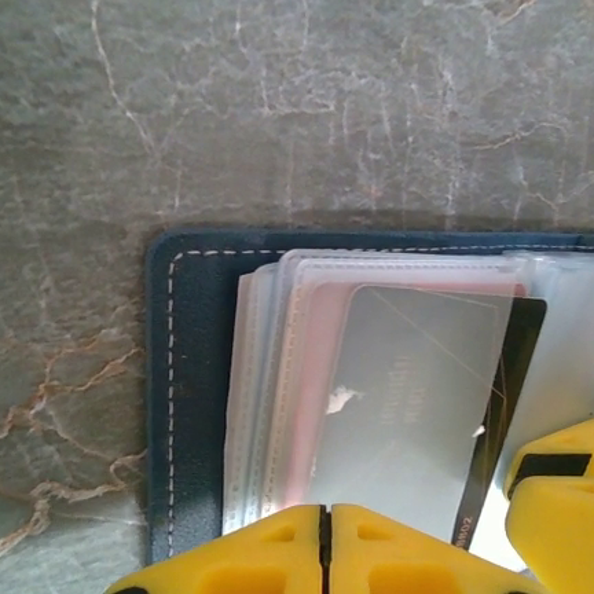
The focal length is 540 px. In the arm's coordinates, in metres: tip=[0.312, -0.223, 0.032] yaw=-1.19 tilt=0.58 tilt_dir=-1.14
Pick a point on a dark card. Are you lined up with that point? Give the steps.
Dark card: at (510, 399)
Where the gripper would land: (289, 491)
Gap right in the image ≈ 0.058 m
Gap up in the image ≈ 0.003 m
Image right, in the arm's axes = (cos(yaw), sin(yaw)) = (cos(-1.19), sin(-1.19)) = (0.372, -0.928)
Image up, in the arm's axes = (-sin(yaw), cos(yaw)) = (0.928, 0.372)
Move = gap right * image right + gap up * image up = 0.058 * (0.372, -0.928) + 0.003 * (0.928, 0.372) = (0.024, -0.053) m
New position = tip + move = (0.312, -0.223) + (0.024, -0.053) = (0.336, -0.276) m
Distance to move = sqrt(0.024^2 + (-0.053)^2) = 0.058 m
Lined up (within 0.02 m)? 0.058 >= 0.02, so no
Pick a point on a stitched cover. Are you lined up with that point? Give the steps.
Stitched cover: at (194, 373)
Where the gripper would land: (289, 491)
Gap right in the image ≈ -0.013 m
Gap up in the image ≈ 0.027 m
Image right, in the arm's axes = (cos(yaw), sin(yaw)) = (cos(-1.19), sin(-1.19)) = (0.372, -0.928)
Image up, in the arm's axes = (-sin(yaw), cos(yaw)) = (0.928, 0.372)
Move = gap right * image right + gap up * image up = -0.013 * (0.372, -0.928) + 0.027 * (0.928, 0.372) = (0.020, 0.022) m
New position = tip + move = (0.312, -0.223) + (0.020, 0.022) = (0.332, -0.201) m
Distance to move = sqrt(0.020^2 + 0.022^2) = 0.030 m
Lined up (within 0.02 m)? 0.030 >= 0.02, so no
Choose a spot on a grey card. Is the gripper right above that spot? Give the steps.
Grey card: at (400, 399)
Where the gripper would land: (289, 491)
Gap right in the image ≈ 0.025 m
Gap up in the image ≈ 0.012 m
Image right, in the arm's axes = (cos(yaw), sin(yaw)) = (cos(-1.19), sin(-1.19)) = (0.372, -0.928)
Image up, in the arm's axes = (-sin(yaw), cos(yaw)) = (0.928, 0.372)
Move = gap right * image right + gap up * image up = 0.025 * (0.372, -0.928) + 0.012 * (0.928, 0.372) = (0.020, -0.019) m
New position = tip + move = (0.312, -0.223) + (0.020, -0.019) = (0.332, -0.242) m
Distance to move = sqrt(0.020^2 + (-0.019)^2) = 0.028 m
Lined up (within 0.02 m)? 0.028 >= 0.02, so no
